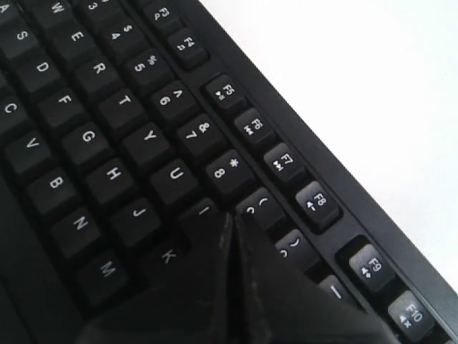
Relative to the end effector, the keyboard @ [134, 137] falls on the left.
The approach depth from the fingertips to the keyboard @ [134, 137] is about 1.2 inches.
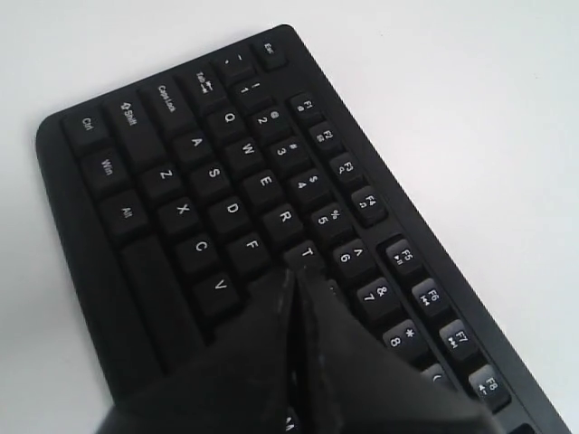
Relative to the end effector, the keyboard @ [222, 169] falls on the left.
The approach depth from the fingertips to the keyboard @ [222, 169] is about 3.6 inches.
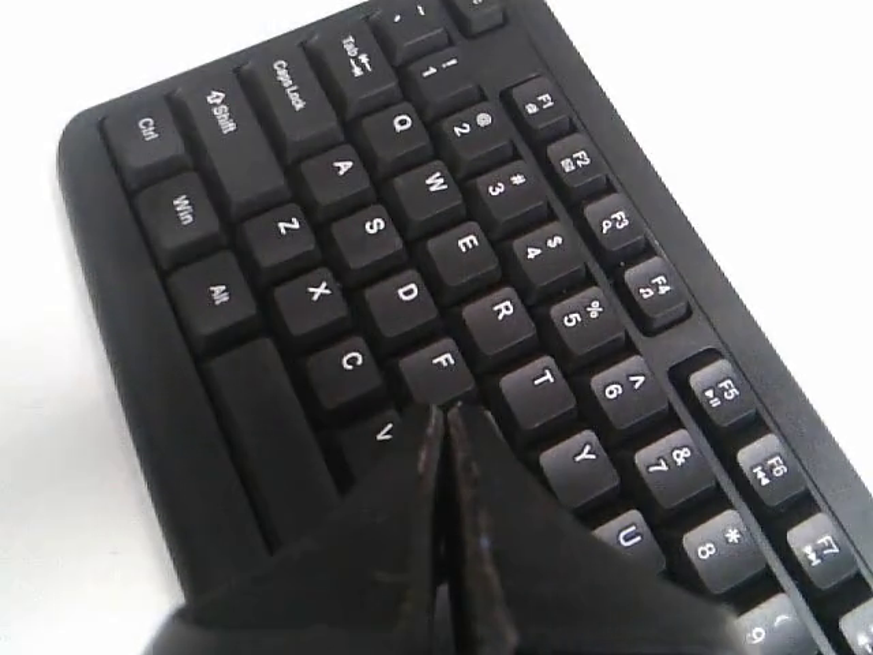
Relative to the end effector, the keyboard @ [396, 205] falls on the left.
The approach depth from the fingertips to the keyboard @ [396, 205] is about 2.6 inches.
